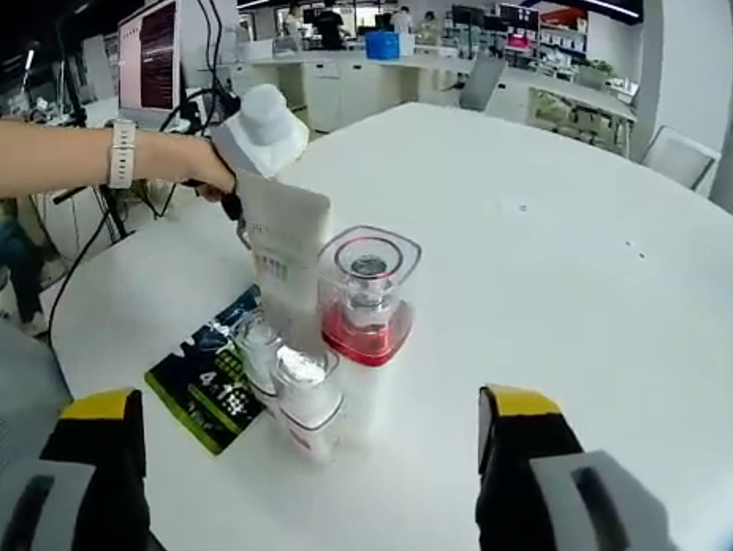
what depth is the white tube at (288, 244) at 14.9 cm.
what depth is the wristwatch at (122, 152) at 20.2 cm.
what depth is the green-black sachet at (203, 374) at 26.0 cm.
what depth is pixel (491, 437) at 8.8 cm.
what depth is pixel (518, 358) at 28.2 cm.
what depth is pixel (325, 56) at 259.8 cm.
